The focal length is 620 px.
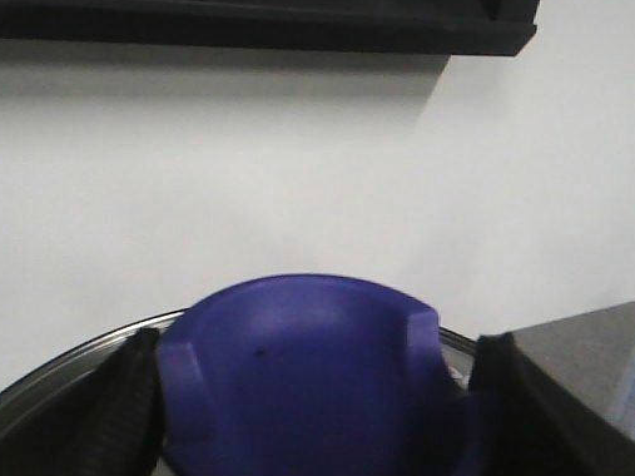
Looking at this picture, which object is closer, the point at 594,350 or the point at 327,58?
the point at 327,58

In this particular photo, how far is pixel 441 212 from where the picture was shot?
0.534 meters

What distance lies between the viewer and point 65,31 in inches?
11.05

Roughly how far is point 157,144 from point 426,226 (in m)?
0.246

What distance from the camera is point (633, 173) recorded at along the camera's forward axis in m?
0.636

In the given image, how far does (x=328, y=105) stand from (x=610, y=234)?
0.392m

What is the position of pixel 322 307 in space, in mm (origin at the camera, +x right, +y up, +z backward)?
(1, -14, -124)

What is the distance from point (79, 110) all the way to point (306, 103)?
5.86 inches

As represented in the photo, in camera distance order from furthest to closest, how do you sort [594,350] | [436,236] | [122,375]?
[594,350] > [436,236] > [122,375]

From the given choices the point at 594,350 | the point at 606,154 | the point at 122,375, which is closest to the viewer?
the point at 122,375

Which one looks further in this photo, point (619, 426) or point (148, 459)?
point (619, 426)

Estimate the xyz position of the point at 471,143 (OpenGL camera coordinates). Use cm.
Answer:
(13.0, 8.0, -51.6)

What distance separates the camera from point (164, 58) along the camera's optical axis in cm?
37.0

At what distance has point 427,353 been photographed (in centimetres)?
11.3

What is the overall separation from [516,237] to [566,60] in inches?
6.64

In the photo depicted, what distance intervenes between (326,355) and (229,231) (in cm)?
33.4

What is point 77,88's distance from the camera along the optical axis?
35.4 cm

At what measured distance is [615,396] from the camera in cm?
58.6

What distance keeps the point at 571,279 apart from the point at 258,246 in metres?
0.381

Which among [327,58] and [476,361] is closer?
[476,361]

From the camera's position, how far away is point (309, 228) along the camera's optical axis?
1.563 feet

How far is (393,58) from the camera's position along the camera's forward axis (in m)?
0.445

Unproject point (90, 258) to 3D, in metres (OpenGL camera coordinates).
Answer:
(-0.147, -0.013, -0.405)
